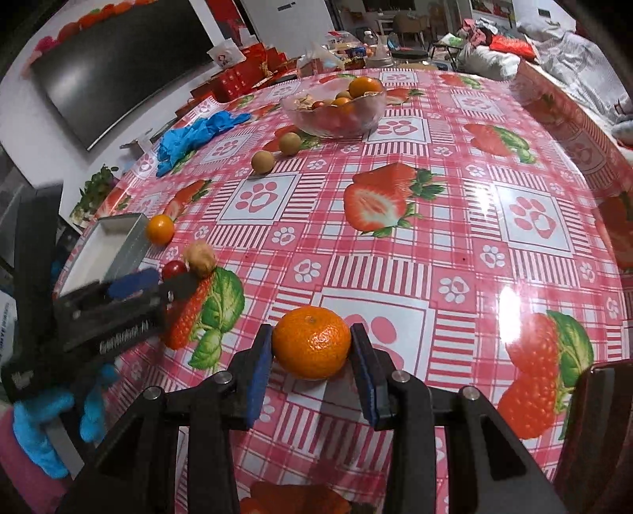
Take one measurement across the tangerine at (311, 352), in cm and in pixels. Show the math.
True size: about 3.5 cm
Edges: (311, 305), (311, 379)
Size in the image = 379 - 305 = 74 px
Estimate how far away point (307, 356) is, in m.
0.101
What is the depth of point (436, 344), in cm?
11.5
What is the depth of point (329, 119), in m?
0.216
